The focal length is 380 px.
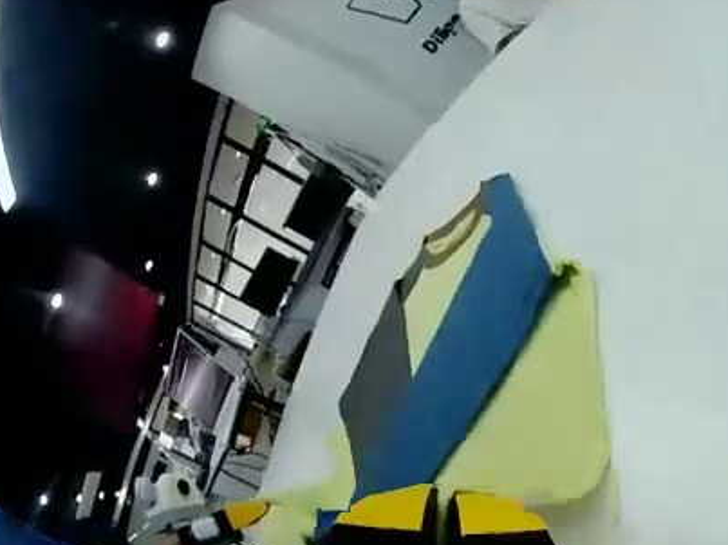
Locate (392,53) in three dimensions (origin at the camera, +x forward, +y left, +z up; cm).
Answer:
(248.8, -14.6, 163.3)

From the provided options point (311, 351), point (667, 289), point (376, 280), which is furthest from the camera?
point (311, 351)

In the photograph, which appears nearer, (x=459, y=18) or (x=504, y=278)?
(x=504, y=278)

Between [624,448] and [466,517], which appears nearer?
[466,517]

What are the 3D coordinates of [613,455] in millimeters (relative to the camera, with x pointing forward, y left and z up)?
(132, -112, -83)

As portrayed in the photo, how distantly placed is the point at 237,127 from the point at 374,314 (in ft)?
12.834

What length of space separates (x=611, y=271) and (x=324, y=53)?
112.60 inches

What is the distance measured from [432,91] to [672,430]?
9.531ft

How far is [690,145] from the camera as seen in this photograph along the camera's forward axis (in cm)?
16.9

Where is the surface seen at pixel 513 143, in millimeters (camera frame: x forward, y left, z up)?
(452, -189, 174)

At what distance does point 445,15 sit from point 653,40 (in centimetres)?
254.2

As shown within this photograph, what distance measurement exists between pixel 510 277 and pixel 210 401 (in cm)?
103.9

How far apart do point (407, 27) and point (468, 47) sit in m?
0.465

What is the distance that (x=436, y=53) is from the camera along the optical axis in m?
2.431

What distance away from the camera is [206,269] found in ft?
17.906

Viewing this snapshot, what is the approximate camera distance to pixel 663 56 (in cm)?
22.9

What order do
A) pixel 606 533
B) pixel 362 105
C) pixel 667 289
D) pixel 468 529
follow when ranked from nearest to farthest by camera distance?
pixel 468 529 → pixel 606 533 → pixel 667 289 → pixel 362 105

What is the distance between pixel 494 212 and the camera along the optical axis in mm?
385

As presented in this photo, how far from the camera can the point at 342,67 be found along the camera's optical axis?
252.1cm

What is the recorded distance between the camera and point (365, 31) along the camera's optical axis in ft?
7.914

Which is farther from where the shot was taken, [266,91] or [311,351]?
[266,91]

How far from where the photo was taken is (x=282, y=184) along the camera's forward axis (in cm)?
426.0

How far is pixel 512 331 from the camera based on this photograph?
0.831 feet
